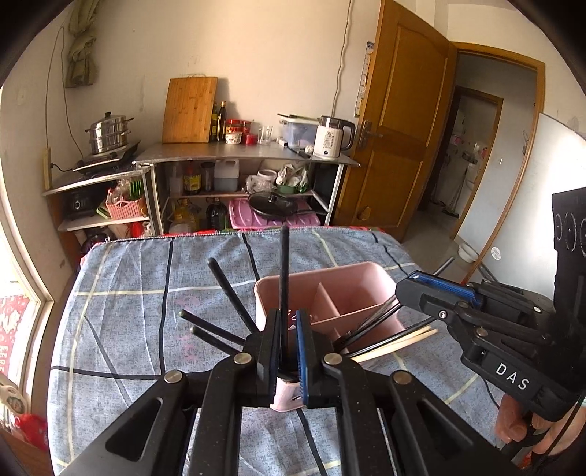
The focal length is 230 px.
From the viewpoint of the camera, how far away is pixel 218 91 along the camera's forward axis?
1088 millimetres

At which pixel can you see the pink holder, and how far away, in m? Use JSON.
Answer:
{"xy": [370, 282], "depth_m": 0.258}

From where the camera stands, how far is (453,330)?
9.9cm

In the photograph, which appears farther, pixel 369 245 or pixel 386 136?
pixel 386 136

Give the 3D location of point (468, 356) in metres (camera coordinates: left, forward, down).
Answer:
(-0.089, 0.078, 0.050)

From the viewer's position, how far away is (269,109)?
1.260 m

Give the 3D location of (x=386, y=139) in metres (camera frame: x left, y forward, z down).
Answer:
(-0.634, 1.243, -0.769)

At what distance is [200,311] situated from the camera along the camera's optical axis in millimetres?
320

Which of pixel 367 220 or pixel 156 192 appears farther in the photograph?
pixel 367 220

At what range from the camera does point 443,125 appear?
1243 mm

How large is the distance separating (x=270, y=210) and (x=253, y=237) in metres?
0.815

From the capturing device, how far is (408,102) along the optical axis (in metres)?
1.086

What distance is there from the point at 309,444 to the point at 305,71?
174.3 cm

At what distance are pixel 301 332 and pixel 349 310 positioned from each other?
19.4 centimetres

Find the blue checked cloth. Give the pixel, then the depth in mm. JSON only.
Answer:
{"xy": [128, 330], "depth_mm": 265}

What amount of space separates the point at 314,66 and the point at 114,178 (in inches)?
55.21

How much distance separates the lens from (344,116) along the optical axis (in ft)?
4.668

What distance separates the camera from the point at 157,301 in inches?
12.62

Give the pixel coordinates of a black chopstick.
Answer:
(284, 278)

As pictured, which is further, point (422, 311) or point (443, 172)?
point (443, 172)
